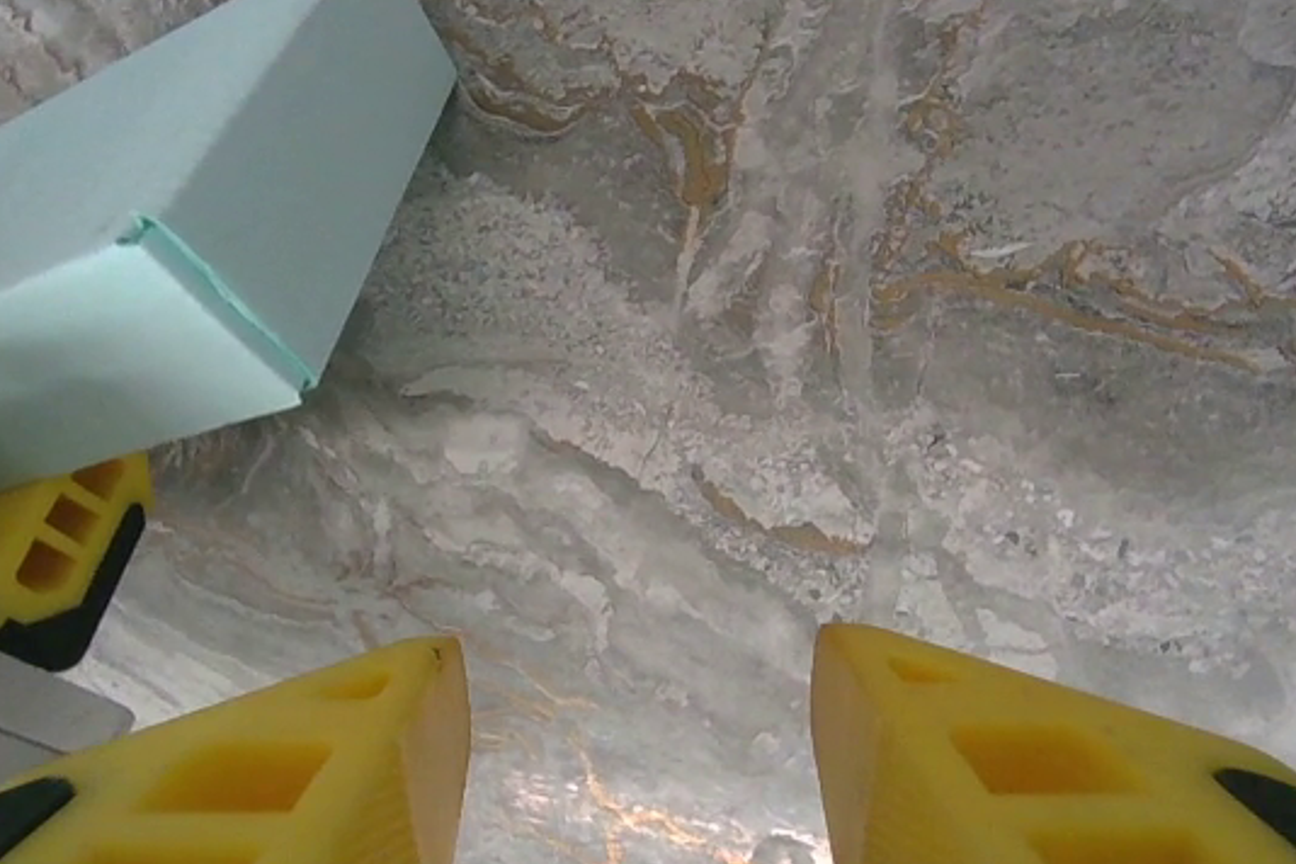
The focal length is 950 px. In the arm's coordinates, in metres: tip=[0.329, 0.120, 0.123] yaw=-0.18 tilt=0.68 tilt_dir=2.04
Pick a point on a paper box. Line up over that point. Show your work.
Paper box: pixel (171, 231)
Spot straight below the gripper: (874, 533)
Gap right in the image ~ -0.086 m
Gap up in the image ~ 0.055 m
Image right, in the arm's axes = (cos(yaw), sin(yaw)) = (cos(-0.18), sin(-0.18)) = (0.984, -0.179)
Image up, in the arm's axes = (-sin(yaw), cos(yaw)) = (0.179, 0.984)
Move = gap right * image right + gap up * image up = -0.086 * (0.984, -0.179) + 0.055 * (0.179, 0.984) = (-0.075, 0.070) m
Target = tip + move = (0.329, 0.120) + (-0.075, 0.070) = (0.254, 0.190) m
Distance to move = sqrt((-0.075)**2 + 0.070**2) = 0.103 m
Lined up to begin with (within 0.02 m)? 0.103 >= 0.02, so no
